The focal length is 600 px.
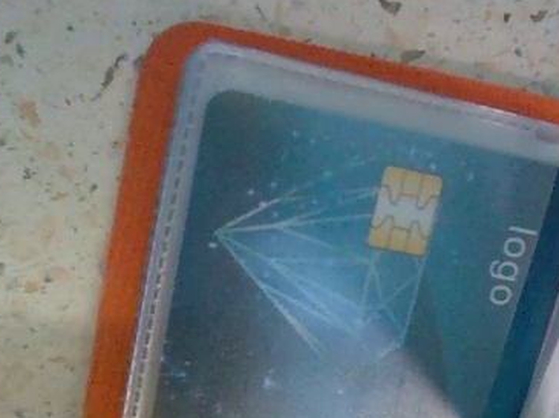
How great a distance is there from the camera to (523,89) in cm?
9.1

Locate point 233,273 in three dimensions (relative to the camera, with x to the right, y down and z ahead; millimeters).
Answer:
(-6, 9, 80)

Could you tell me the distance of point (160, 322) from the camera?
0.080 m

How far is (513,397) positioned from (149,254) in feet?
0.182

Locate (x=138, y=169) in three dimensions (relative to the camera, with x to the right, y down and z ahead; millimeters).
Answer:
(-19, -5, 83)

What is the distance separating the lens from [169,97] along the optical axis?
0.082 meters

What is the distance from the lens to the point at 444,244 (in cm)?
8.0

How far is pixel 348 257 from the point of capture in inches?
3.13

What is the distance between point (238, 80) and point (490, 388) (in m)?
0.056

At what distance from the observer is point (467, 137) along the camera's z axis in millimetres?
80

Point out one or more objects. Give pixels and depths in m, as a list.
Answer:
- teal card [357,357]: 0.081 m

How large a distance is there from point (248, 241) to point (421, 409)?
1.35 inches

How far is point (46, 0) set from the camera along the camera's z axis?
0.276 feet

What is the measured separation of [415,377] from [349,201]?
27 mm

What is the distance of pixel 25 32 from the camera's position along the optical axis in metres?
0.084
